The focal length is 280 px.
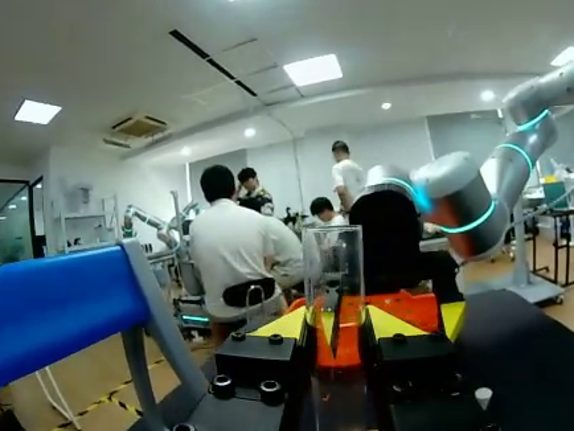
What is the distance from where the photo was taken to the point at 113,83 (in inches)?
92.20

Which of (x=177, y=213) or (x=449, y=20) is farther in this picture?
(x=177, y=213)

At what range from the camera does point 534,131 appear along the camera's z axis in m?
0.413

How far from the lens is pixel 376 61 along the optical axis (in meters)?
2.801

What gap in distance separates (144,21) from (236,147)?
4.050 metres

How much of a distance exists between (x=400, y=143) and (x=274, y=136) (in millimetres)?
2411

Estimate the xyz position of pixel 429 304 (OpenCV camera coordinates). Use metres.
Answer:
(0.275, 0.182, 0.486)

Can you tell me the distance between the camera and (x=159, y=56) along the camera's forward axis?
2134mm

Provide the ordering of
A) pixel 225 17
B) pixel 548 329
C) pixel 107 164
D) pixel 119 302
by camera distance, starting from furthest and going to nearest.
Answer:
pixel 107 164 > pixel 225 17 > pixel 548 329 > pixel 119 302

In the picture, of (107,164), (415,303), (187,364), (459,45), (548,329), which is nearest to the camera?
(187,364)

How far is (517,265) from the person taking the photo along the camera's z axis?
1.758 m

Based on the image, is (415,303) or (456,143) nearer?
(415,303)

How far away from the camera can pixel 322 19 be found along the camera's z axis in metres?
1.980

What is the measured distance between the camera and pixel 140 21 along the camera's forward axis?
1.579 m

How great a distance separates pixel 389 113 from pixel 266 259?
3.936m

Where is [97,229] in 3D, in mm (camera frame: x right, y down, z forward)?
(-3222, 261, 3937)

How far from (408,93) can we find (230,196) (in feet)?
10.601

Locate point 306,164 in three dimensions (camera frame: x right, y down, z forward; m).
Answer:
(0.368, -0.997, 5.454)

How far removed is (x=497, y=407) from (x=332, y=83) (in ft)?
12.354

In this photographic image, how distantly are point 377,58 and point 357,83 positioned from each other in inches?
28.12

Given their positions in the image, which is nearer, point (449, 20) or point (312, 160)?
point (449, 20)

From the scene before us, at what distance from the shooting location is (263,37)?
219.7 centimetres

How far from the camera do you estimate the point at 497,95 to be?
345.8cm
